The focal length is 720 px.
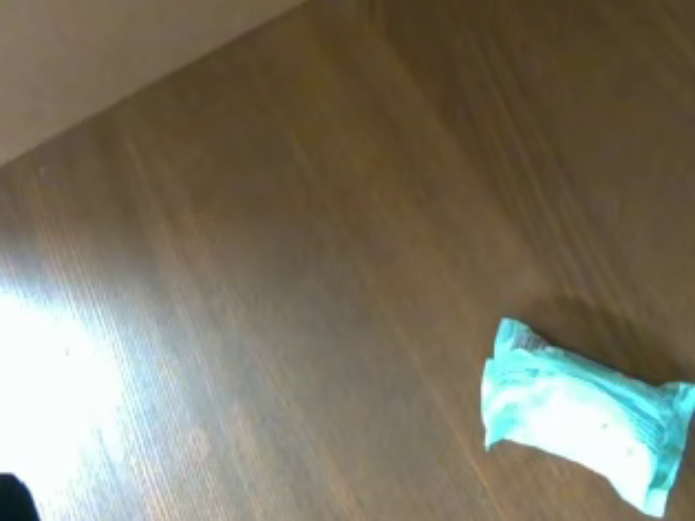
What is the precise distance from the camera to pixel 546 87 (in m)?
0.490

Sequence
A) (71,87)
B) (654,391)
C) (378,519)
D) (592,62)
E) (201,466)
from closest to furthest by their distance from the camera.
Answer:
1. (654,391)
2. (378,519)
3. (201,466)
4. (592,62)
5. (71,87)

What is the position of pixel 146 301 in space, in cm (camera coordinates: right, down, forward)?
(-13.3, 2.7, 50.1)

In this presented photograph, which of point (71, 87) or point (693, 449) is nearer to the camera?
point (693, 449)

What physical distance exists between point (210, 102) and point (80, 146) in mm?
102

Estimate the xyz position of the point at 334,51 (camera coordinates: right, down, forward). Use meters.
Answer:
(-0.008, -0.155, 0.538)

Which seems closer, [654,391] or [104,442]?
[654,391]

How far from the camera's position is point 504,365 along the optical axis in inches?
15.90

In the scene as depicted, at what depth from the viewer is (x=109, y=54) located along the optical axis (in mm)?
518

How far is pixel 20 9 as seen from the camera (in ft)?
1.505

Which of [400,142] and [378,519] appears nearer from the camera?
[378,519]

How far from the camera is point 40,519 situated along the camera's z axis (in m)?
0.088

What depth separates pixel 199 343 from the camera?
482 millimetres

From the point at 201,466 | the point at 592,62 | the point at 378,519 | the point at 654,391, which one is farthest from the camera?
the point at 592,62

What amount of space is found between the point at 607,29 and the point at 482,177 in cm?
14.7

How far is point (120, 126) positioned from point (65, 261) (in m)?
0.108

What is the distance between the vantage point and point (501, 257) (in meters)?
0.455

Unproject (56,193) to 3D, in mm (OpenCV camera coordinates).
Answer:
(-209, -49, 549)

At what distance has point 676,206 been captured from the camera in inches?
17.33

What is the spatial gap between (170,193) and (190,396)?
0.147 metres

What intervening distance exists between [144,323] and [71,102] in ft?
0.571

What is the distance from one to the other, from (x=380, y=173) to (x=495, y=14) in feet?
0.496

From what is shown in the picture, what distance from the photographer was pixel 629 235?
0.440 m
